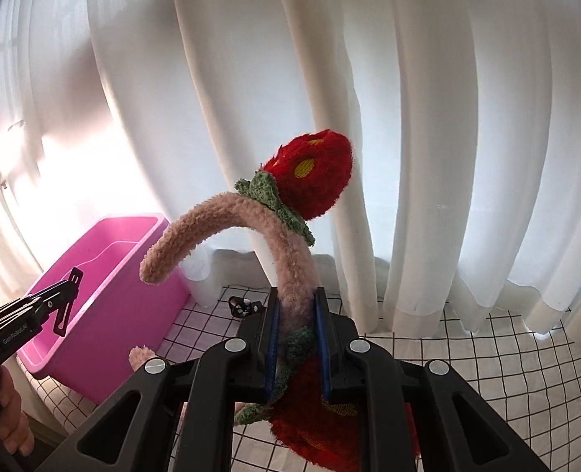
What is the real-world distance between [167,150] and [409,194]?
1.126ft

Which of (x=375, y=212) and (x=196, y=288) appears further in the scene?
(x=196, y=288)

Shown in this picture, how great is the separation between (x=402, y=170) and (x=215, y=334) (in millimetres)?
385

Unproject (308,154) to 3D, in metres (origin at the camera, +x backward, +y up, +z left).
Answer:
(-0.127, 0.042, -0.009)

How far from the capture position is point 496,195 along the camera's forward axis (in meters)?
0.232

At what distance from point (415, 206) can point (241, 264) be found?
334mm

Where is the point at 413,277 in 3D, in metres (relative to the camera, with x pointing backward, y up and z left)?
(-0.280, -0.050, -0.147)

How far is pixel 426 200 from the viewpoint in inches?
8.66

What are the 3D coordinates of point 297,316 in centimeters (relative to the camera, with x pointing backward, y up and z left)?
(-10.3, -3.3, -0.3)

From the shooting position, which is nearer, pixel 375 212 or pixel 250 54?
pixel 250 54

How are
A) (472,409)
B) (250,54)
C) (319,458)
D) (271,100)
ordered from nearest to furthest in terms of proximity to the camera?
(472,409) → (319,458) → (250,54) → (271,100)

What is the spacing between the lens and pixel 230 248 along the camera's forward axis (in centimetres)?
46.3

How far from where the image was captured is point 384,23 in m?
0.205

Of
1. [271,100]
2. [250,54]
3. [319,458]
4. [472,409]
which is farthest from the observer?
[271,100]

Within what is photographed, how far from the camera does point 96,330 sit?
0.885ft

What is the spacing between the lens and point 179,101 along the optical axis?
33.2 centimetres

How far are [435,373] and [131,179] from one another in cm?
55.5

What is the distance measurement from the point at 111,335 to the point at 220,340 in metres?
0.187

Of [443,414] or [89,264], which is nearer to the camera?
[443,414]

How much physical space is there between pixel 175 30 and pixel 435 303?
1.746 ft

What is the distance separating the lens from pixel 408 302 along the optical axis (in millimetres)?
308

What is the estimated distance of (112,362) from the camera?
29.5cm

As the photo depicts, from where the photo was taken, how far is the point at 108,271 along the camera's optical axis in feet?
1.616
